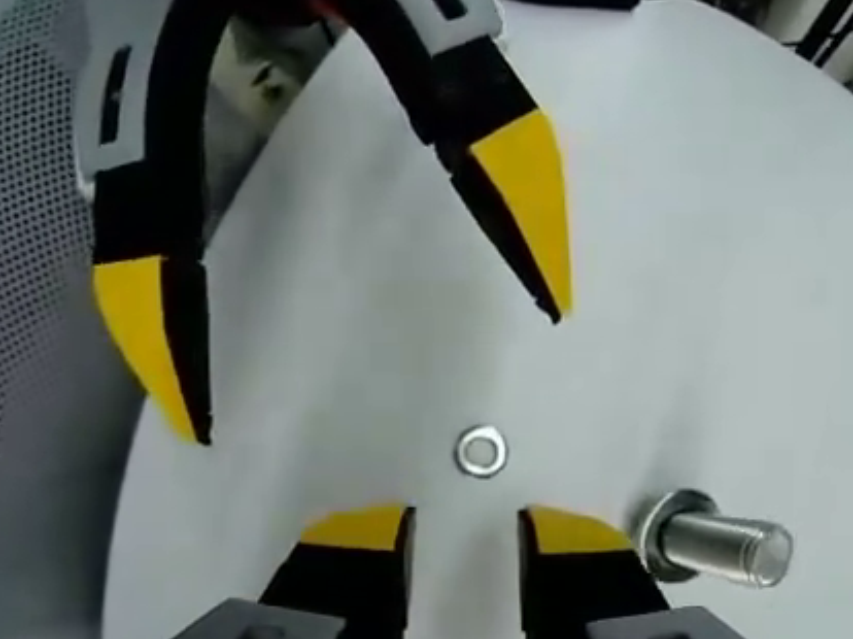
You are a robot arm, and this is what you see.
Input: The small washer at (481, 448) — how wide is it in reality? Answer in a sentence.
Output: Edge to edge, the small washer at (481, 448) spans 0.019 m.
